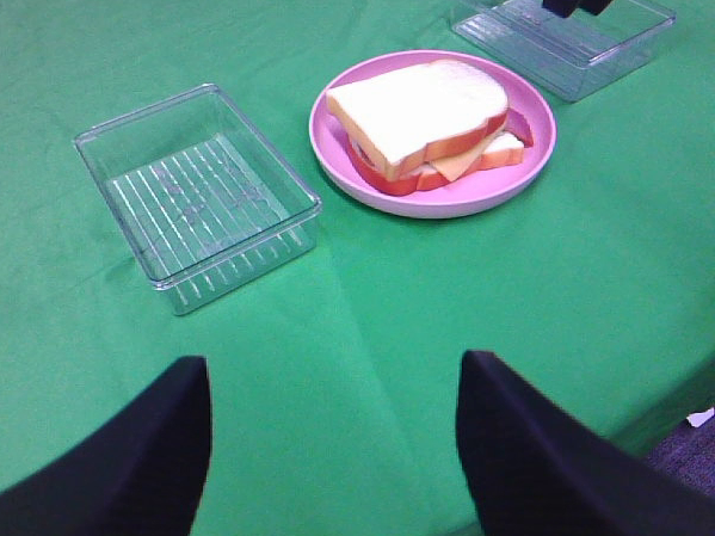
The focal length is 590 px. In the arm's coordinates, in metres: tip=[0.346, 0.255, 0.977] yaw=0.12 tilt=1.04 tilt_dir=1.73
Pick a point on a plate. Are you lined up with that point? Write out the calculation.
Plate: pixel (480, 191)
Where the gripper would land if lowered straight down: below the image
Gap right in the image ≈ 0.116 m
Gap up in the image ≈ 0.289 m
Image right, in the arm's axes = (cos(yaw), sin(yaw)) = (cos(0.12), sin(0.12)) = (0.993, 0.120)
Image up, in the arm's axes = (-sin(yaw), cos(yaw)) = (-0.120, 0.993)
Move = gap right × image right + gap up × image up = 0.116 × (0.993, 0.120) + 0.289 × (-0.120, 0.993) = (0.081, 0.301) m
Goal = tip + move = (0.346, 0.255) + (0.081, 0.301) = (0.427, 0.556) m
Distance to move = √(0.081² + 0.301²) = 0.312 m
Lined up (within 0.02 m)? 0.312 ≥ 0.02, so no
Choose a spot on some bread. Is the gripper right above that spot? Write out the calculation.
Bread: pixel (413, 116)
Where the gripper would land if lowered straight down: below the image
Gap right in the image ≈ 0.062 m
Gap up in the image ≈ 0.333 m
Image right, in the arm's axes = (cos(yaw), sin(yaw)) = (cos(0.12), sin(0.12)) = (0.993, 0.120)
Image up, in the arm's axes = (-sin(yaw), cos(yaw)) = (-0.120, 0.993)
Move = gap right × image right + gap up × image up = 0.062 × (0.993, 0.120) + 0.333 × (-0.120, 0.993) = (0.022, 0.338) m
Goal = tip + move = (0.346, 0.255) + (0.022, 0.338) = (0.368, 0.593) m
Distance to move = √(0.022² + 0.338²) = 0.339 m
Lined up (within 0.02 m)? 0.339 ≥ 0.02, so no
